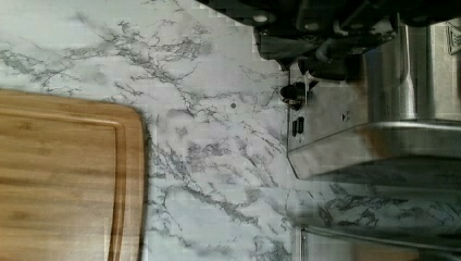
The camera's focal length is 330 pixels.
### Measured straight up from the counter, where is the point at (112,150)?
1.9 cm

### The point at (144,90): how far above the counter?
0.0 cm

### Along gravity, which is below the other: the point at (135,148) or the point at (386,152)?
The point at (135,148)

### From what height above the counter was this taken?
35.7 cm

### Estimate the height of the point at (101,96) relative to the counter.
0.0 cm

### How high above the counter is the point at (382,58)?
17.1 cm

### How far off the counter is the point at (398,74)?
17.5 cm

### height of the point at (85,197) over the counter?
1.8 cm

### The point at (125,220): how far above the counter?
1.8 cm

